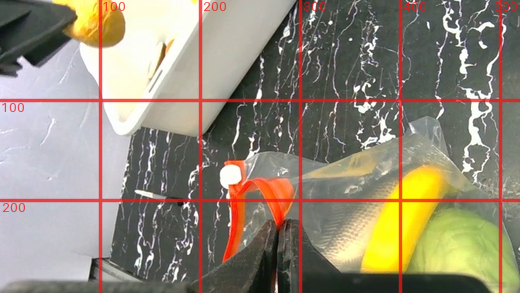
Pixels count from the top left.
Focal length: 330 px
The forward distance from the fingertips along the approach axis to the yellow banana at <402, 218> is 6.4 centimetres.
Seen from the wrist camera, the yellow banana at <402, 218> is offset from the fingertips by 9.1 centimetres to the right.
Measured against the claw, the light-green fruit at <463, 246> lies right.
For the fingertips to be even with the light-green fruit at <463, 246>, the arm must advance 4.6 centimetres.
